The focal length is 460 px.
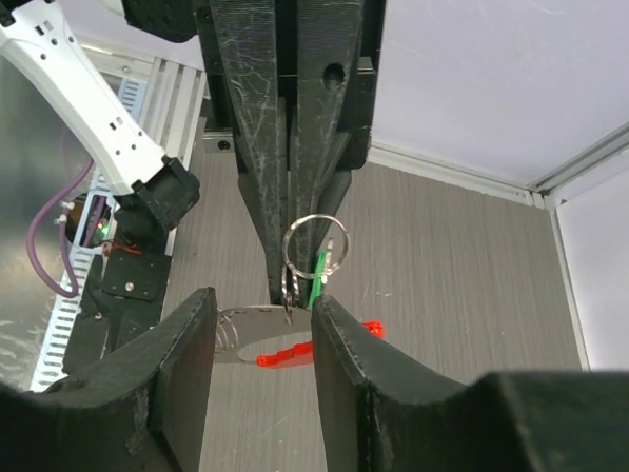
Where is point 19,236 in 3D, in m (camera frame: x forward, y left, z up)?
(0.541, 0.373, 0.000)

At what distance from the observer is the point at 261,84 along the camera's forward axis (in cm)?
15.7

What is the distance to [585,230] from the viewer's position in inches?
35.60

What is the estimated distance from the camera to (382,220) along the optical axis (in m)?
0.777

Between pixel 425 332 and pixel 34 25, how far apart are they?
0.631m

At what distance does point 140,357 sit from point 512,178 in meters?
1.011

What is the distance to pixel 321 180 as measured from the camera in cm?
16.3

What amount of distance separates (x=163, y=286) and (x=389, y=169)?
1.476 feet

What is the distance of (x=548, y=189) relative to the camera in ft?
3.235

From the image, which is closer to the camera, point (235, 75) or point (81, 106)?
point (235, 75)

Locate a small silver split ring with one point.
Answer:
[315,240]

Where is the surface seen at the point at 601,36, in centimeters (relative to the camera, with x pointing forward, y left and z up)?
(68.3, -40.2, 28.2)

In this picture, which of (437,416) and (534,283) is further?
(534,283)

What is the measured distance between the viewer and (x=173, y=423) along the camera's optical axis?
81 mm

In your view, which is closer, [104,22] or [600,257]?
[104,22]

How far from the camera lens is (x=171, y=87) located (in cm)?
72.1

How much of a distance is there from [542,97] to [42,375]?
0.842 meters

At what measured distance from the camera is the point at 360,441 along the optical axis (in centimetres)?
7.0
